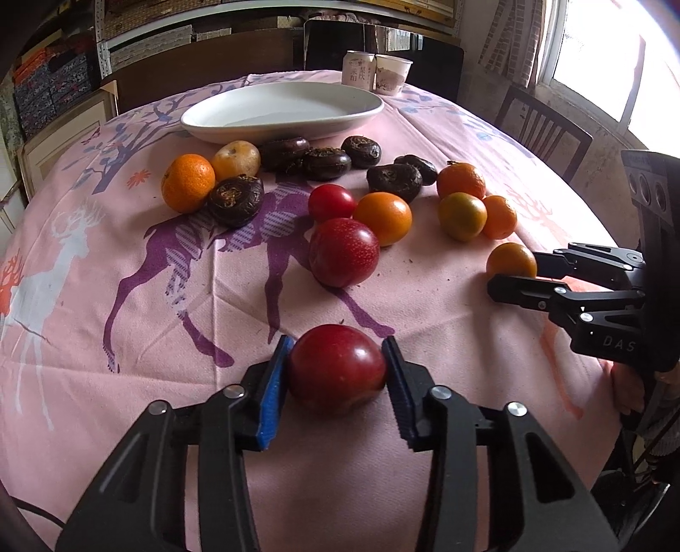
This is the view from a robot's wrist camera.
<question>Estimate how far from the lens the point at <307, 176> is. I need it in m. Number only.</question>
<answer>0.211</answer>
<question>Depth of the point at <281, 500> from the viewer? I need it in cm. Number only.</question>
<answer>7.9</answer>
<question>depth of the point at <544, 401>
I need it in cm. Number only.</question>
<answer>10.5</answer>
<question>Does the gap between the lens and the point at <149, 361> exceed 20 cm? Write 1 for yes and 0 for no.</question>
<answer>0</answer>
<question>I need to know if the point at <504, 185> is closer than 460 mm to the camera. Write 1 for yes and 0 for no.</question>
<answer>1</answer>
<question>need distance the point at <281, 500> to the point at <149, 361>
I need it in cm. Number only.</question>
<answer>9.8</answer>
